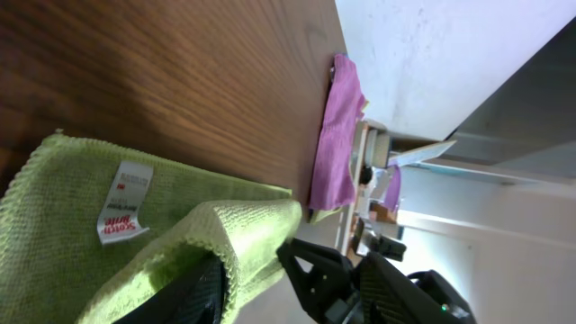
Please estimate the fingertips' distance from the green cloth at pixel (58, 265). 0.094 metres.
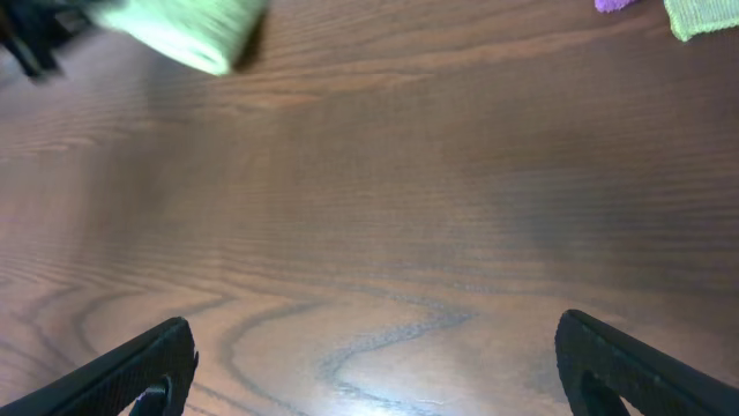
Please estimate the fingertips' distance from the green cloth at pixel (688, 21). 0.277 metres.
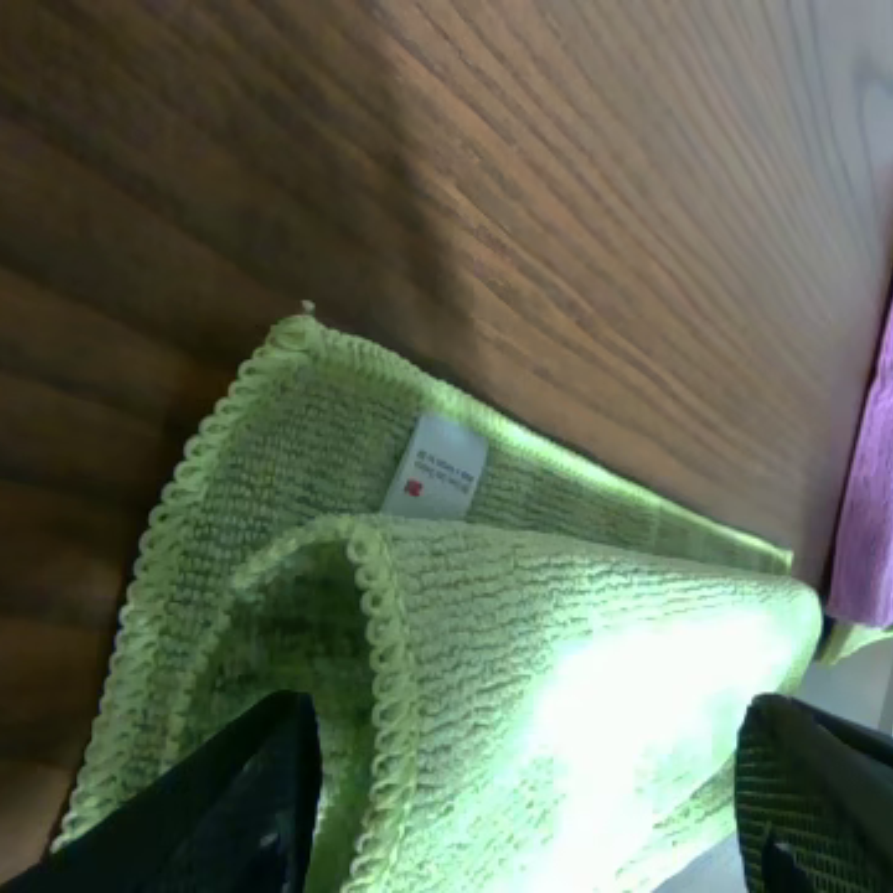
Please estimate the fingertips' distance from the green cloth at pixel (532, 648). 0.024 metres.
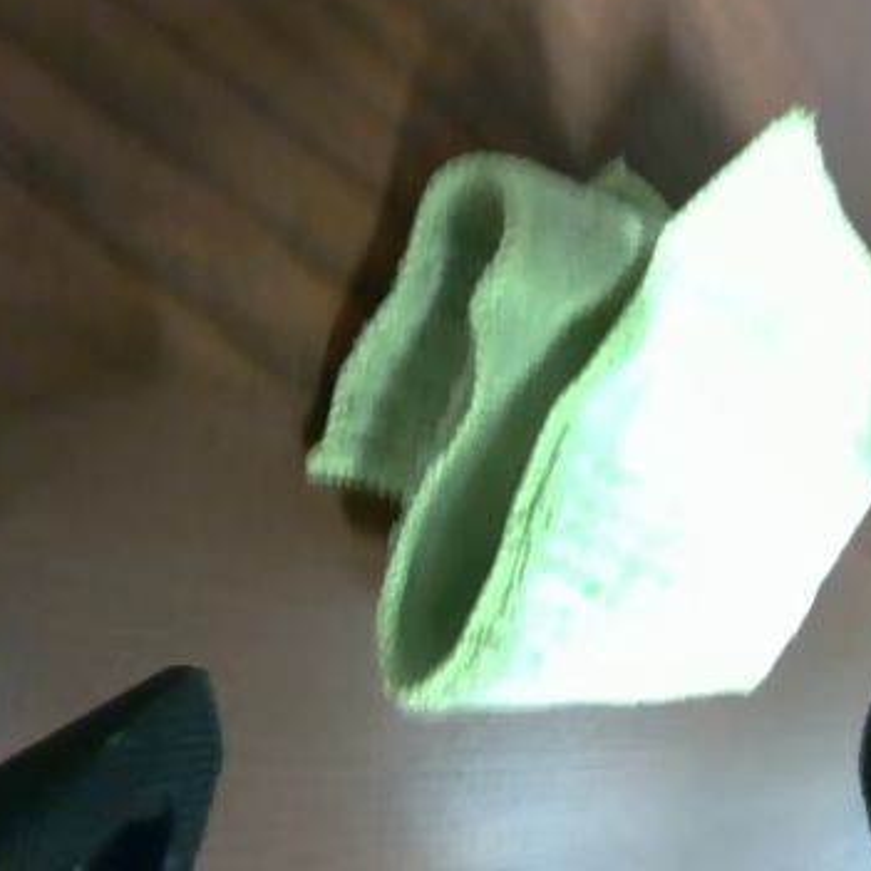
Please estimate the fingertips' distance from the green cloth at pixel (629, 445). 0.067 metres.
